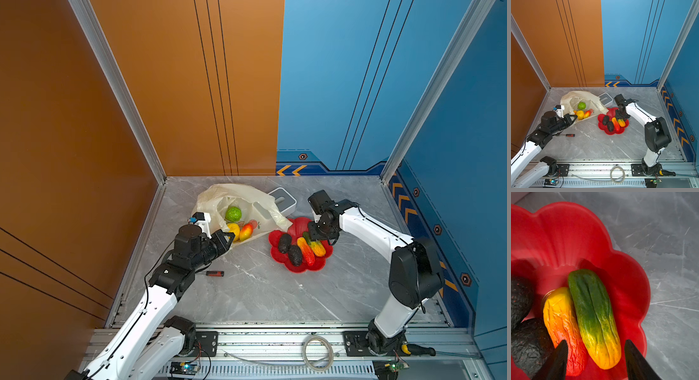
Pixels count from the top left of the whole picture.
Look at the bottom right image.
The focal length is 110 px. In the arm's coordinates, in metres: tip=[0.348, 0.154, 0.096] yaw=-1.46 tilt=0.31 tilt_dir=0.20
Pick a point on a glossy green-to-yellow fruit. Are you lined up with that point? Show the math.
Glossy green-to-yellow fruit: at (592, 310)
Spot straight below the gripper: (597, 327)
Offset right in the picture ~ -0.006 m
Offset up in the picture ~ 0.017 m
Picture right, in the arm's axes = (cos(yaw), sin(yaw)) = (cos(-1.46), sin(-1.46)) = (0.111, -0.994)
Picture up, in the arm's axes = (-sin(yaw), cos(yaw)) = (0.994, 0.111)
Move = offset right * picture right + offset up * picture up = -0.006 * (0.111, -0.994) + 0.017 * (0.994, 0.111) = (0.016, 0.008) m
Goal = tip + move = (0.348, 0.154) + (0.016, 0.008) = (0.364, 0.162) m
Distance to move = sqrt(0.016**2 + 0.008**2) = 0.018 m
Lined up (within 0.02 m)? 0.018 < 0.02, so yes
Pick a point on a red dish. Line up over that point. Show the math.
Red dish: at (551, 233)
Spot straight below the gripper: (597, 327)
Offset right in the picture ~ -0.055 m
Offset up in the picture ~ 0.100 m
Picture right, in the arm's axes = (cos(yaw), sin(yaw)) = (cos(-1.46), sin(-1.46)) = (0.111, -0.994)
Picture up, in the arm's axes = (-sin(yaw), cos(yaw)) = (0.994, 0.111)
Move = offset right * picture right + offset up * picture up = -0.055 * (0.111, -0.994) + 0.100 * (0.994, 0.111) = (0.093, 0.066) m
Goal = tip + move = (0.348, 0.154) + (0.093, 0.066) = (0.441, 0.220) m
Distance to move = sqrt(0.093**2 + 0.066**2) = 0.114 m
Lined up before the move (within 0.02 m)? 0.114 >= 0.02, so no
